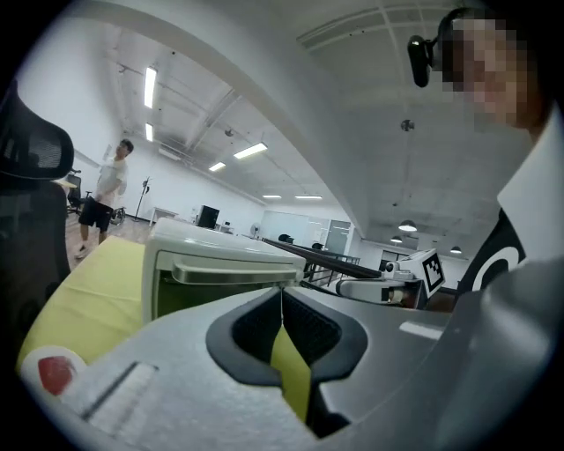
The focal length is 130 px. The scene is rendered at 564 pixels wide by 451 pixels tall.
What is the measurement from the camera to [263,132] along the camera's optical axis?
3.022m

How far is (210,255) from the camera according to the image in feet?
0.723

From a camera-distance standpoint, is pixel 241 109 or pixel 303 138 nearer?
pixel 303 138

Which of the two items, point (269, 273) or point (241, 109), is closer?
point (269, 273)

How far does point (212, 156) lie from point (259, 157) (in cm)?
215.8

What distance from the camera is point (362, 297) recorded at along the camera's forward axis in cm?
16.0

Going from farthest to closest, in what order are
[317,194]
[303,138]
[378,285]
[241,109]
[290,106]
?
[317,194] > [241,109] > [303,138] > [290,106] > [378,285]

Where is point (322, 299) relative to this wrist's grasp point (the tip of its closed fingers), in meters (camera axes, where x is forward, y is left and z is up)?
(-0.031, -0.019, 0.002)

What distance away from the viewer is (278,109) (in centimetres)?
101.5

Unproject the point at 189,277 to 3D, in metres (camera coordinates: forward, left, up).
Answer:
(0.157, 0.128, -0.077)

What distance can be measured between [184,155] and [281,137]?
154.74 inches

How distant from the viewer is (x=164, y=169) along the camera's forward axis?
386.9cm

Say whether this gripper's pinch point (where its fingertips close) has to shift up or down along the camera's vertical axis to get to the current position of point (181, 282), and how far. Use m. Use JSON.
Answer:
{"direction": "down", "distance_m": 0.028}

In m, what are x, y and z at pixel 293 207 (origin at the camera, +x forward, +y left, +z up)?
(6.027, -0.597, 0.724)

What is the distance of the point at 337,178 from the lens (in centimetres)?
207.2

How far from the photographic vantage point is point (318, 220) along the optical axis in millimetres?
5618

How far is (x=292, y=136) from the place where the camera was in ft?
4.405

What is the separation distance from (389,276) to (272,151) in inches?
161.00

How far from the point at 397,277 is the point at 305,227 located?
5.559 m

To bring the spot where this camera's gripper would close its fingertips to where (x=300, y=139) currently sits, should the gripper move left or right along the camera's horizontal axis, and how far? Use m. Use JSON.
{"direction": "right", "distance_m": 0.213}

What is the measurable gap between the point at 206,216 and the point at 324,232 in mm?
4458

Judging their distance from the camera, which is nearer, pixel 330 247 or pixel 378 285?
pixel 378 285

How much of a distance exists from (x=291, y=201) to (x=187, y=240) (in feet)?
19.781

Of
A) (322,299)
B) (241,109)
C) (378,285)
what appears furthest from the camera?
(241,109)

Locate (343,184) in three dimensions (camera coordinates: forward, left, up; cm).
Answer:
(227.3, -115.2, 71.6)

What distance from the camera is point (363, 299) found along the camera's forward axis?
0.160 meters

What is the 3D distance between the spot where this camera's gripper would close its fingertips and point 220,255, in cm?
17.5
